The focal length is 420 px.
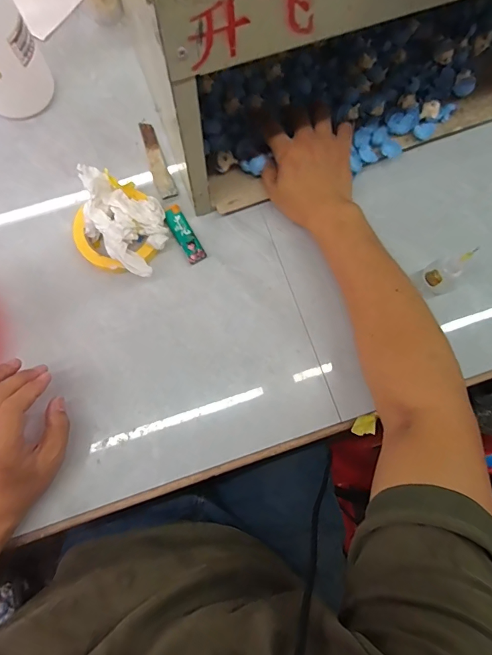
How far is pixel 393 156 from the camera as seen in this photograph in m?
0.53

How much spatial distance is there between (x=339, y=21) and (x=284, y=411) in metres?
0.36

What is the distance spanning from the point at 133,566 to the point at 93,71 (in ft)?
2.03

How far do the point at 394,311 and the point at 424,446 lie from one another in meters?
0.13

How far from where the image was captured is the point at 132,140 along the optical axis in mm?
549

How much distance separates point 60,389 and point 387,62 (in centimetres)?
58.0

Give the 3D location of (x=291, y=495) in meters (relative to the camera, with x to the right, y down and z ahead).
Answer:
(0.056, 0.209, 0.519)

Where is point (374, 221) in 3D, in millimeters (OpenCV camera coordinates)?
(163, -135, 532)

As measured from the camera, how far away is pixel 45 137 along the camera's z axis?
54.9 cm

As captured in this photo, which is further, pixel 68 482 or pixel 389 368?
pixel 68 482

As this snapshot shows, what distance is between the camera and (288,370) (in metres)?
0.48

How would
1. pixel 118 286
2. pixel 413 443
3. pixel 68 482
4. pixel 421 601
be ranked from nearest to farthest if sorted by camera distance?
pixel 421 601
pixel 413 443
pixel 68 482
pixel 118 286

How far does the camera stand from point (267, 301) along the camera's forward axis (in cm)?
50.3

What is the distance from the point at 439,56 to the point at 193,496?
66.6 centimetres

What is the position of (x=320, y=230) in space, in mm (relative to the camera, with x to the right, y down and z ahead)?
(83, -109, 469)

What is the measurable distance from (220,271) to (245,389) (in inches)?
5.79

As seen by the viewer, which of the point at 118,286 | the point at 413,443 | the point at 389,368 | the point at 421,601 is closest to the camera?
the point at 421,601

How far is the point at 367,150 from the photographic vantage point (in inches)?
20.62

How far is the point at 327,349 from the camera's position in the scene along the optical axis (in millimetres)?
480

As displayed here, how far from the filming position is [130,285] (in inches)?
19.86

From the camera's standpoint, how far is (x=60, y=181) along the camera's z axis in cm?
53.8

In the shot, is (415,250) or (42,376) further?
(415,250)

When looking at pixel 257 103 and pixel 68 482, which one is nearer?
pixel 68 482
